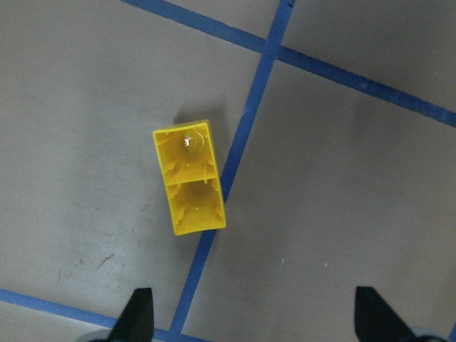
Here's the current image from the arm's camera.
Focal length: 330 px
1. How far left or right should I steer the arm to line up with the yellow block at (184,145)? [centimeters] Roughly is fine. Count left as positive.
4
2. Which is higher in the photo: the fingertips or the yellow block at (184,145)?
the yellow block at (184,145)
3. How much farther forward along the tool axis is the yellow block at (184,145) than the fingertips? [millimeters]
77
